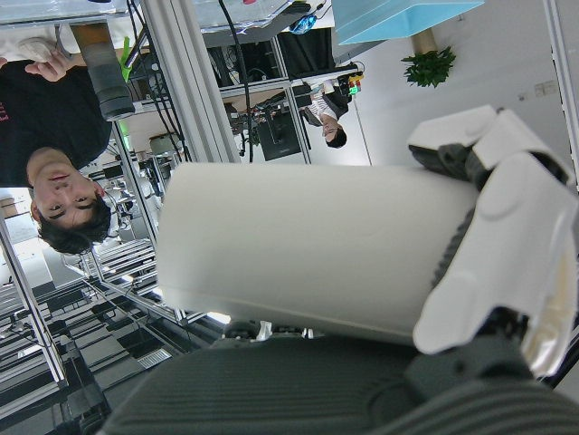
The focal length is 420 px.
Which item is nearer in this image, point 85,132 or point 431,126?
point 431,126

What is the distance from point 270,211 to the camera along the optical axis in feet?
0.39

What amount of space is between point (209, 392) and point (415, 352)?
0.172 ft

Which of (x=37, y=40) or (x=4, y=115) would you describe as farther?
(x=4, y=115)

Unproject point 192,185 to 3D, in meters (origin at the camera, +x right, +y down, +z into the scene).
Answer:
(-0.031, -0.011, 0.130)

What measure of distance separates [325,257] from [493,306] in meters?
0.04

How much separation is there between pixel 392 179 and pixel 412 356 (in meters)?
0.05

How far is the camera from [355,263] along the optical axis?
11.0 centimetres

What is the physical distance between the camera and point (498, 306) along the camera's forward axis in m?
0.08

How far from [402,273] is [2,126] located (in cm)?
135.9

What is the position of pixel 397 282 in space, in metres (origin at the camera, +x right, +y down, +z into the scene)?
(0.027, 0.016, 0.107)

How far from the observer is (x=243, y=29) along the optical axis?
1112mm

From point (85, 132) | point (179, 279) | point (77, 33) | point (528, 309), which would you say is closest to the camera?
point (528, 309)

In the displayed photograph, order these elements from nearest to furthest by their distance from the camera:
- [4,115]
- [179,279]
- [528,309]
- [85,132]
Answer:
[528,309], [179,279], [4,115], [85,132]

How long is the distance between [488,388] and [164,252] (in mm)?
95

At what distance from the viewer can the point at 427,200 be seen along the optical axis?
111mm

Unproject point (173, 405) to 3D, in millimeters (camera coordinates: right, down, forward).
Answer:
(-24, 38, 85)

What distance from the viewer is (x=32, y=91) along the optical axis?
118.9 centimetres

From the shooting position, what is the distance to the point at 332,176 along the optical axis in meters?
0.12

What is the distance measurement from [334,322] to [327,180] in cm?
3.9

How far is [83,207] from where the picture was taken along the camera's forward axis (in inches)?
45.13

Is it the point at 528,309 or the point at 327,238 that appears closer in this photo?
the point at 528,309

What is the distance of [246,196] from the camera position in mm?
123
